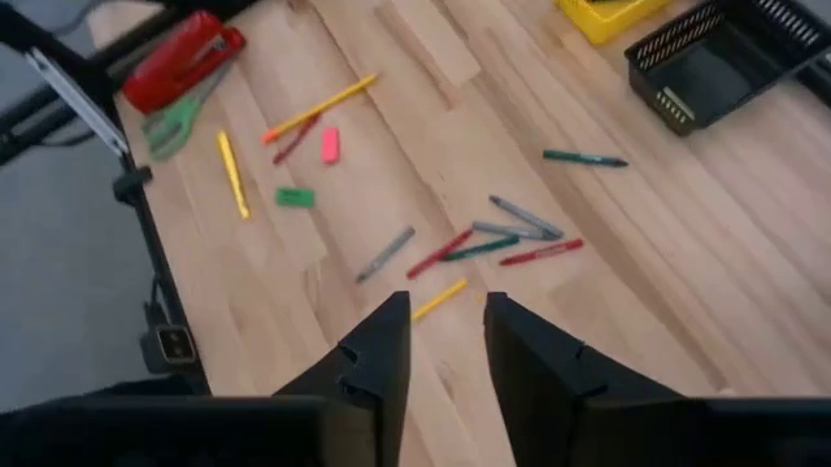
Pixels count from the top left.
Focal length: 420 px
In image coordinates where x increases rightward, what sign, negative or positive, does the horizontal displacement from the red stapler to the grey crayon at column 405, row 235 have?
positive
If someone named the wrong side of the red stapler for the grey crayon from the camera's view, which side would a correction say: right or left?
right
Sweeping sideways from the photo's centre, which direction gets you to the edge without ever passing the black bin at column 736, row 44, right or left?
left
